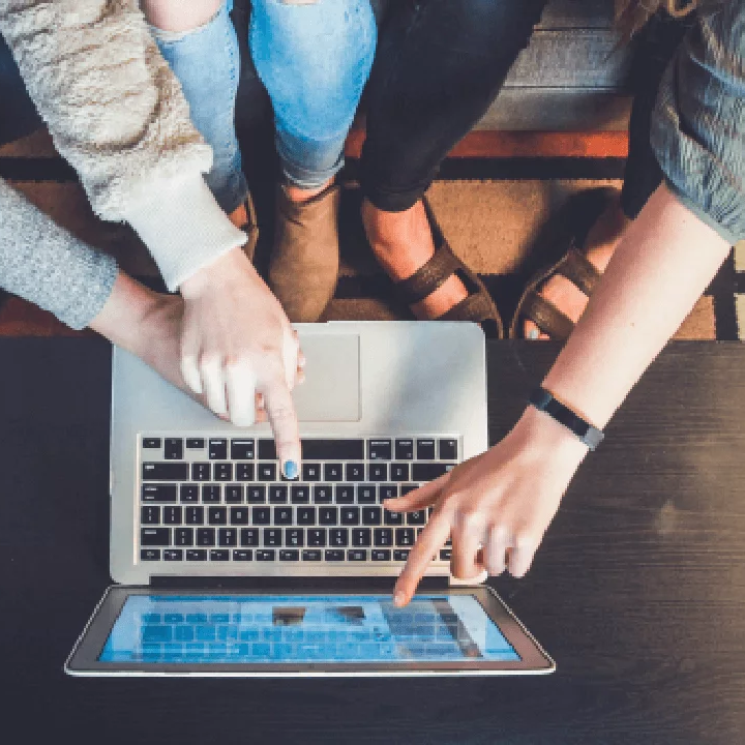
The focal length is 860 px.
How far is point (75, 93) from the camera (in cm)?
61.4
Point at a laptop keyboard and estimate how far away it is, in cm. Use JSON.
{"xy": [285, 509], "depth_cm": 67.5}
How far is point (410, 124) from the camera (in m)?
0.851
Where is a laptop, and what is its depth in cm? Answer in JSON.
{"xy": [304, 532], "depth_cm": 67.4}
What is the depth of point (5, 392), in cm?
69.4
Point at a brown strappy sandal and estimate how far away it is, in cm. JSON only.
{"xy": [564, 268], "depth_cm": 107.1}
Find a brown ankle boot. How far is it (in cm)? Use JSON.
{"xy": [305, 254], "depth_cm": 102.4}
